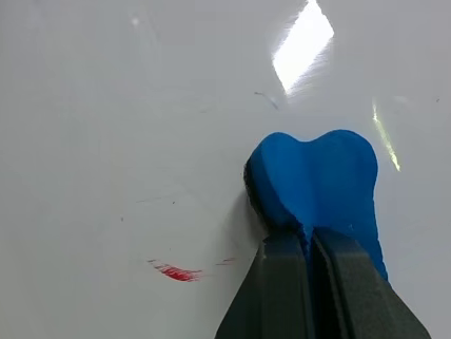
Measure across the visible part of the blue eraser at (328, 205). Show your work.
True size: about 3.0 cm
Edges: (258, 212), (373, 202)
Size in the image = sqrt((373 - 258)^2 + (212 - 202)^2) = 115 px
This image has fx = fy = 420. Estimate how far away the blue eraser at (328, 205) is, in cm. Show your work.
Depth = focal length * true size / size in the image = 420 * 3.0 / 115 = 11.0 cm
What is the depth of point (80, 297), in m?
0.11
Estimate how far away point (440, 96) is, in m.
0.14
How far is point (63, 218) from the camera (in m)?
0.12
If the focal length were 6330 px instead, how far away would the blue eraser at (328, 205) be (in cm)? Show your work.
Depth = focal length * true size / size in the image = 6330 * 3.0 / 115 = 165.1 cm
